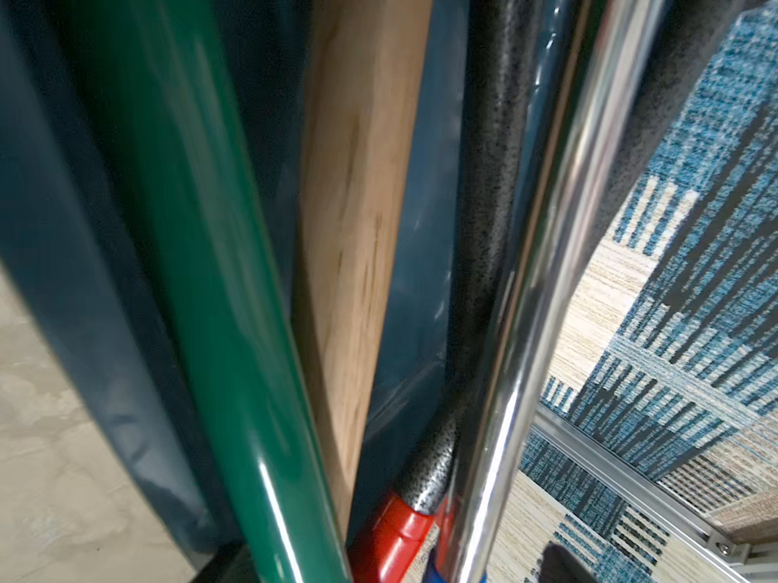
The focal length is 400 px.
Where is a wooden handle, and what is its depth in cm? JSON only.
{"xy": [368, 27], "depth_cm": 8.9}
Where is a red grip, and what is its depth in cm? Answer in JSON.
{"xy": [389, 543], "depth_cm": 16.3}
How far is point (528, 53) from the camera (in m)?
0.12
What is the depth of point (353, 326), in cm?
10.8
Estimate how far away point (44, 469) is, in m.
0.13
